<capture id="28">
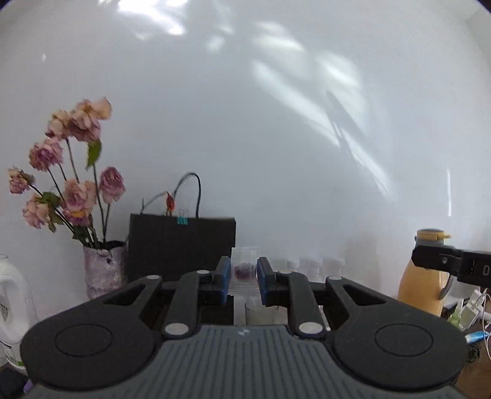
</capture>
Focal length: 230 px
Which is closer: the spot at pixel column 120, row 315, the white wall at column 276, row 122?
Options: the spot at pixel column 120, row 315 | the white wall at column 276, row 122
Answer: the spot at pixel column 120, row 315
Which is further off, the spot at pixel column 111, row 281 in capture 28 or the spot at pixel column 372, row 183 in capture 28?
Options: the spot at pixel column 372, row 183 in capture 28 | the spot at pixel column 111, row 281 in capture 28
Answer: the spot at pixel column 372, row 183 in capture 28
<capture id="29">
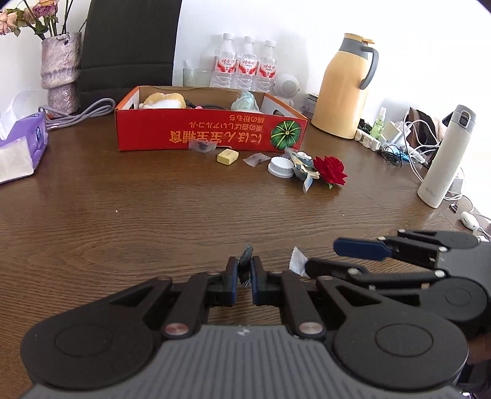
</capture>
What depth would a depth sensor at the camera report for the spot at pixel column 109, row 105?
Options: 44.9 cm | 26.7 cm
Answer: 44.9 cm
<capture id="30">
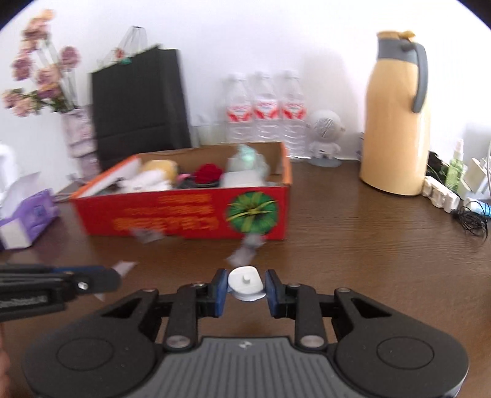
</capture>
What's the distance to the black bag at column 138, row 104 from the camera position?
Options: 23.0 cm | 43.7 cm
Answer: 43.7 cm
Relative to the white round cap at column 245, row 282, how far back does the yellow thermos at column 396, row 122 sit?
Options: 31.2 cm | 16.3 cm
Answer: 16.3 cm
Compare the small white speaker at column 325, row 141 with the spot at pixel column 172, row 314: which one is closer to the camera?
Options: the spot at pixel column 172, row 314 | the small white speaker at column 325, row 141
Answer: the spot at pixel column 172, row 314
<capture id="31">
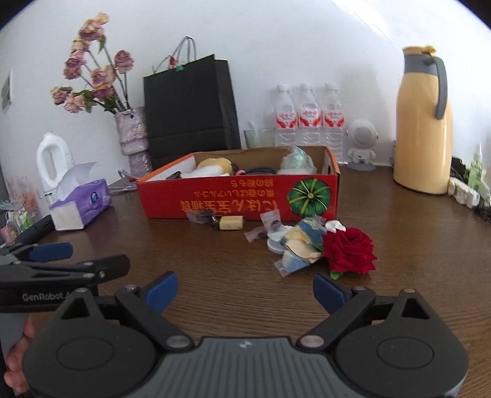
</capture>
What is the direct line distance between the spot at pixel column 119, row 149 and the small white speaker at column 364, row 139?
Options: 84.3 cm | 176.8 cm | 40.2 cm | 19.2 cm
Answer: 84.3 cm
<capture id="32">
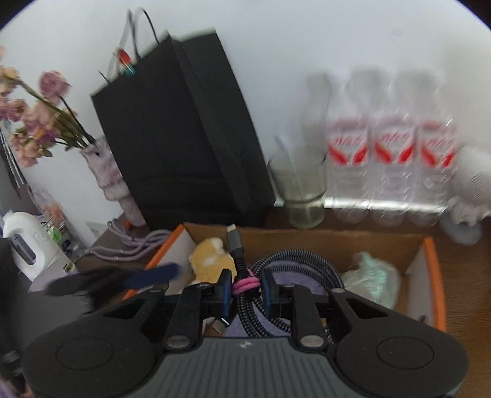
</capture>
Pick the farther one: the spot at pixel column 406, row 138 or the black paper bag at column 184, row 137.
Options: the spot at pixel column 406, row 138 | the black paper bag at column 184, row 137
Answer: the black paper bag at column 184, row 137
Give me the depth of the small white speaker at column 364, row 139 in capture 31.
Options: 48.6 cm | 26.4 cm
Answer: 48.6 cm
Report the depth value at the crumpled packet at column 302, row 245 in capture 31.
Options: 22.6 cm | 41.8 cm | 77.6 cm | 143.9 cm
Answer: 22.6 cm
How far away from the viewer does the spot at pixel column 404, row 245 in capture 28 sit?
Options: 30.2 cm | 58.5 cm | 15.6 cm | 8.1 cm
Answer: 58.5 cm
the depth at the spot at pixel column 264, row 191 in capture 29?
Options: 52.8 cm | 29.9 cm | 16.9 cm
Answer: 29.9 cm
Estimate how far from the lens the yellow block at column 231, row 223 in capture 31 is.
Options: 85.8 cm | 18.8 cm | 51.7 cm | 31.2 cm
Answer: 31.2 cm
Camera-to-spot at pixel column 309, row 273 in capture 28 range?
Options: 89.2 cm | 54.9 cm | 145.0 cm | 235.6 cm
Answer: 54.9 cm
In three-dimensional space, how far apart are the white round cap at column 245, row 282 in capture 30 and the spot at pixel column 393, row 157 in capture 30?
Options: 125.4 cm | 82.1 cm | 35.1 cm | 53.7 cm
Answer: 35.1 cm
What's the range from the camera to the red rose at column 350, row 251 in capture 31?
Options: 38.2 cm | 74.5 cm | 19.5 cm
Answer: 19.5 cm
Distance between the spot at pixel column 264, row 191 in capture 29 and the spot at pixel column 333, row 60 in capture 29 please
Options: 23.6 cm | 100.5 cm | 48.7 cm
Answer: 48.7 cm
